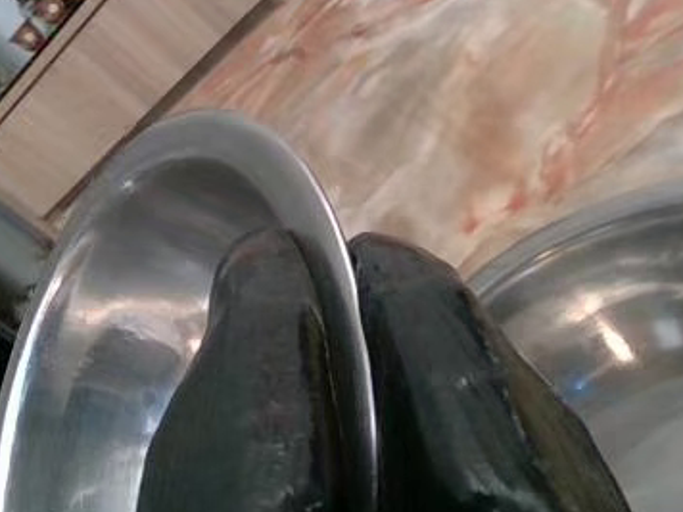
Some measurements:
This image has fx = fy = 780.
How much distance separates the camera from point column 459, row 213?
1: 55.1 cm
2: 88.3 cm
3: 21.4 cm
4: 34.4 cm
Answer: 4
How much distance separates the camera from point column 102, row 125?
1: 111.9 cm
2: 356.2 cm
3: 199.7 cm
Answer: 1
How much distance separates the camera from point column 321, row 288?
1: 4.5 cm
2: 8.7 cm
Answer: 2
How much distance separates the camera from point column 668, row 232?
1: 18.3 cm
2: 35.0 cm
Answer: 1
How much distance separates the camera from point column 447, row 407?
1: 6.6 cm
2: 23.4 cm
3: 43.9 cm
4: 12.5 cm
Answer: 1
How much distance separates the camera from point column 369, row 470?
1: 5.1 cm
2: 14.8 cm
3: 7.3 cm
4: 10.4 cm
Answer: 3
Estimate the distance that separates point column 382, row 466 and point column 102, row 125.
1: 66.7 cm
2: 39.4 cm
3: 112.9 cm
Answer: 3
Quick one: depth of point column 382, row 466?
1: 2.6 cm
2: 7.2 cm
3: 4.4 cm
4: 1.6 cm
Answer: 2
